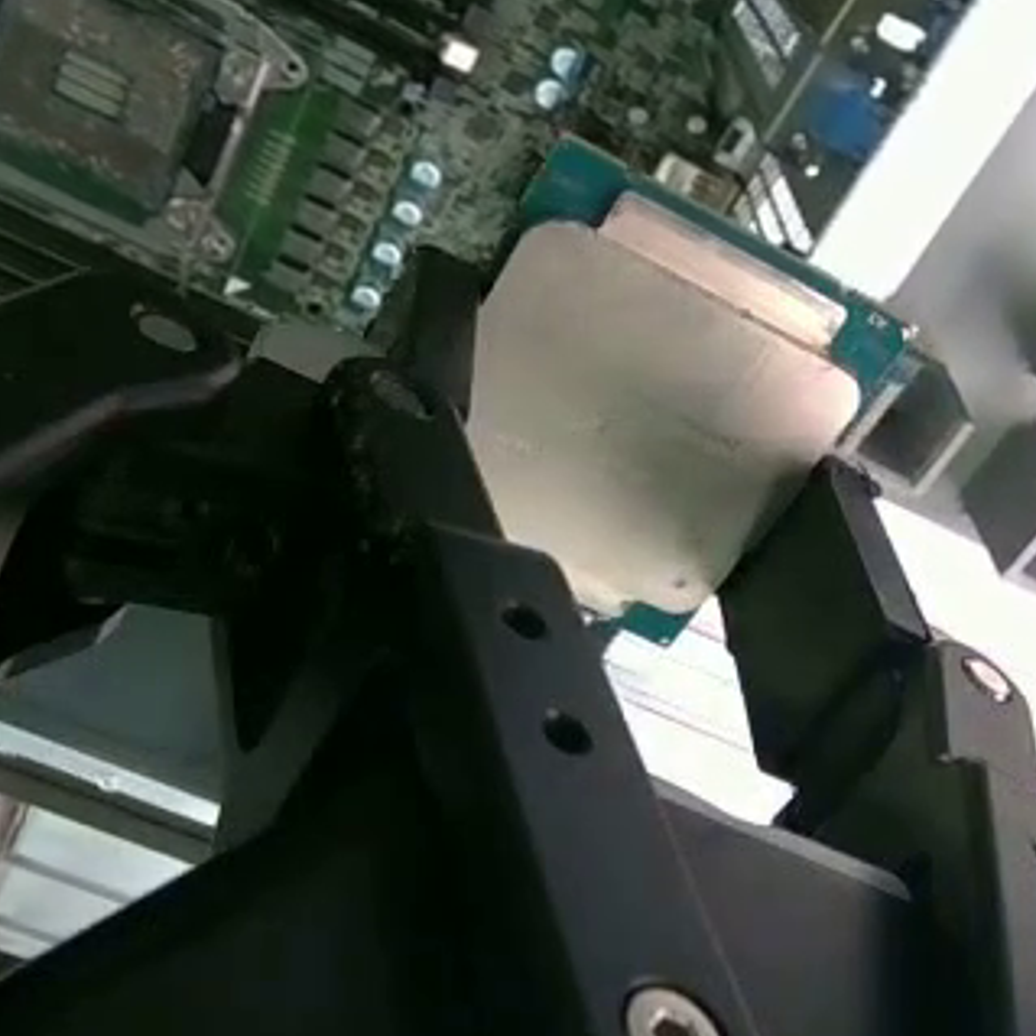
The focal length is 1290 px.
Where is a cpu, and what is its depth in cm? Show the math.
Pixel: (660, 391)
Edge pixels: (480, 311), (792, 492)
Span in pixels = √((792 - 480)² + (492 - 311)²) = 361 px
Actual span ≈ 4.1 cm
Depth = focal length × actual span / span in pixels = 1290 × 4.1 / 361 = 14.7 cm
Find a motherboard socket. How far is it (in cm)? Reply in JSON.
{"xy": [95, 50], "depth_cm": 34.5}
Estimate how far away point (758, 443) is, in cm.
14.4
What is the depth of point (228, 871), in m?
0.070
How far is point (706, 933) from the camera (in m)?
0.068
